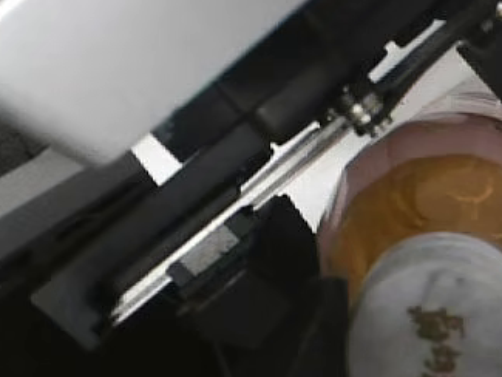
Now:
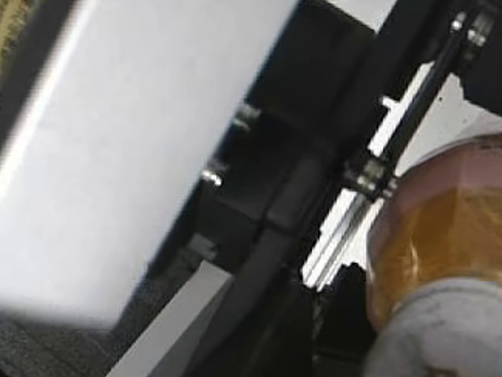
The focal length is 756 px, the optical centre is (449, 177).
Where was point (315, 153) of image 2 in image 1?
[327, 66]
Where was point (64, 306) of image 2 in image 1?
[68, 120]
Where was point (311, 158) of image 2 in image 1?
[321, 69]
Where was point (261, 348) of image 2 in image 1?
on the gripper
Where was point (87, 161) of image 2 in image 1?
out of view
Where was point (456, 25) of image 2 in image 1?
out of view
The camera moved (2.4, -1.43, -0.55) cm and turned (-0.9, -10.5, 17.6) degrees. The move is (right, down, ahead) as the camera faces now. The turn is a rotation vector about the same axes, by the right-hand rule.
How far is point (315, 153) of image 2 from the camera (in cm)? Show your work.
In image 1: (327, 66)
Lens distortion: small
With the camera's turn undone = (327, 66) rotated by (0.9, 10.5, -17.6) degrees = (435, 76)
Disparity in x = 435 - 315 = 120 px
Pixels from centre = 435 - 449 = -14 px
Depth = (focal length · move right - pixels from centre · move ahead) / disparity = (756 · 2.4 - (-14) · (-0.55)) / 120 = (1814.4 - 7.7) / 120 = 1806.7 / 120 = 15.1 cm
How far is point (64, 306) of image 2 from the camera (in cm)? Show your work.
In image 1: (68, 120)
Lens distortion: small
With the camera's turn undone = (68, 120) rotated by (0.9, 10.5, -17.6) degrees = (226, 202)
Disparity in x = 226 - 64 = 162 px
Pixels from centre = 226 - 449 = -223 px
Depth = (focal length · move right - pixels from centre · move ahead) / disparity = (756 · 2.4 - (-223) · (-0.55)) / 162 = (1814.4 - 122.65) / 162 = 1691.75 / 162 = 10.4 cm
